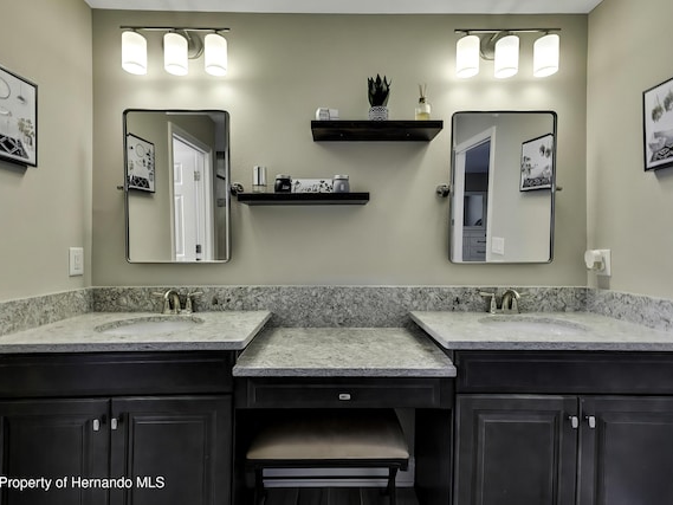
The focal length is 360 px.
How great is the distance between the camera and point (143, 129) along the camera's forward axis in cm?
176

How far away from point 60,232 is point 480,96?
2088mm

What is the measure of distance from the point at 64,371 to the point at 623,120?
8.02 feet

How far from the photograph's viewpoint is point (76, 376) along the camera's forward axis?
1179 mm

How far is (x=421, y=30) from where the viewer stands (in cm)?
180

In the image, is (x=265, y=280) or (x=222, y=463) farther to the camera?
(x=265, y=280)

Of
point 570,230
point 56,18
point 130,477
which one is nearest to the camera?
point 130,477

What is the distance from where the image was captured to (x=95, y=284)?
5.81 feet

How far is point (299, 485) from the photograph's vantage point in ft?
5.87

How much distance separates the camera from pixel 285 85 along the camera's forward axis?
180 cm

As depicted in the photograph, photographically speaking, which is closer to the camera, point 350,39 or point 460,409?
point 460,409

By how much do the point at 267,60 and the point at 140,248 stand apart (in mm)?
1142

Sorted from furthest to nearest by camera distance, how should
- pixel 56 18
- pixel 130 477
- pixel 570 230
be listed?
pixel 570 230 > pixel 56 18 > pixel 130 477

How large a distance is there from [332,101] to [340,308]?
1043 mm

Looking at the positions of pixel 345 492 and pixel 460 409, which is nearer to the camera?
pixel 460 409

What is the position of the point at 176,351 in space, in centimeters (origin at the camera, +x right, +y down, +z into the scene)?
(-54, 34, 120)

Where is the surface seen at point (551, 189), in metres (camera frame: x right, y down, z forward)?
(1.07, -0.31, 1.80)

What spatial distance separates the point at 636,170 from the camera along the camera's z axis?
1.56m

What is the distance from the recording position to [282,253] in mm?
1813

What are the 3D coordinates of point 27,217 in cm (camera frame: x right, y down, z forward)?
(-120, -14, 137)

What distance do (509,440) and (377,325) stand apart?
2.38 feet

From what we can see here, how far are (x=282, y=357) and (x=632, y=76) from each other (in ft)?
6.22

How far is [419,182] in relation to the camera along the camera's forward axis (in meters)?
1.82
